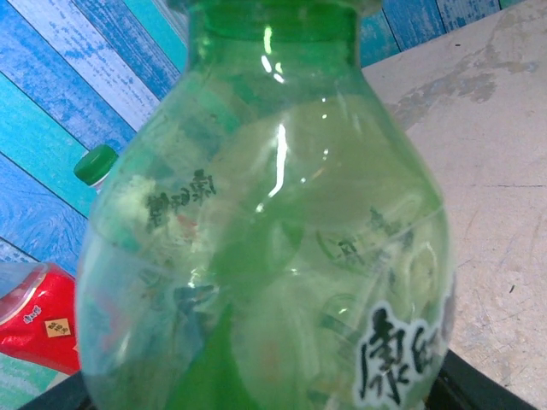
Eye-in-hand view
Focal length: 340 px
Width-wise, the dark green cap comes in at 3.9 cm.
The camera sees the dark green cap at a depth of 30.2 cm.
